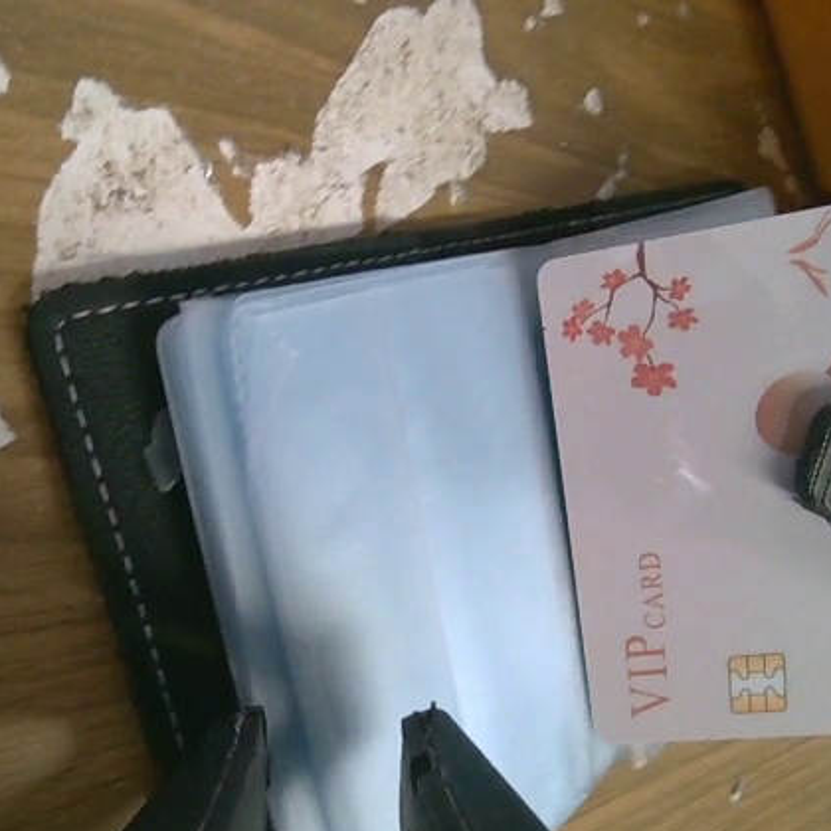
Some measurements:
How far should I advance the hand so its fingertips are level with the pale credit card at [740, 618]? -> 3.3 cm
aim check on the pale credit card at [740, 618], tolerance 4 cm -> No
